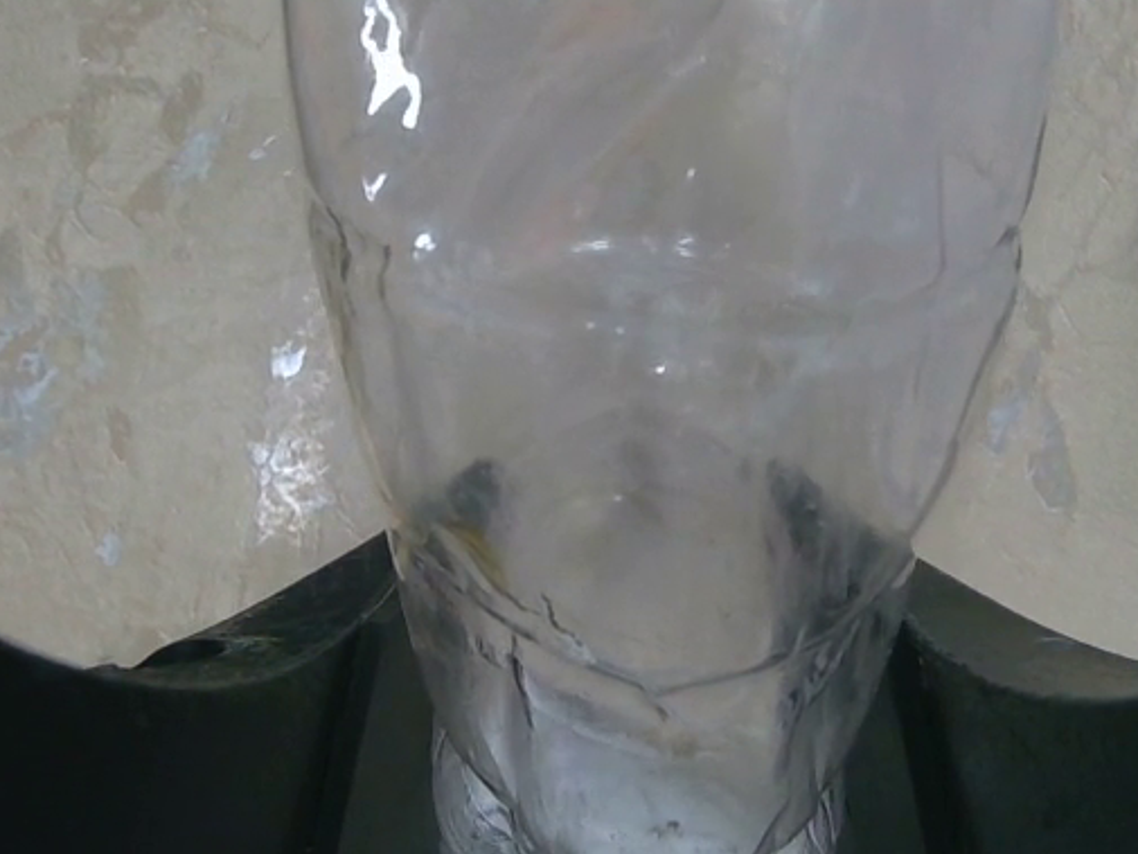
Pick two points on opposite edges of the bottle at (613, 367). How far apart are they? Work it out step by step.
Actual size ≈ 18.3 cm
Edges: (343, 367), (983, 367)
Size in the image = 983 - 343 = 640 px
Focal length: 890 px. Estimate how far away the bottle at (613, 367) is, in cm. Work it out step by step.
Distance = focal length * actual size / size in the image = 890 * 18.3 / 640 = 25.4 cm
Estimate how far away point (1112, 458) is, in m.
0.264
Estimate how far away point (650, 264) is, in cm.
25.0
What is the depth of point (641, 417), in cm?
24.9
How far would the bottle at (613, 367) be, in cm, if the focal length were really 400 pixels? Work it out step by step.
Distance = focal length * actual size / size in the image = 400 * 18.3 / 640 = 11.4 cm
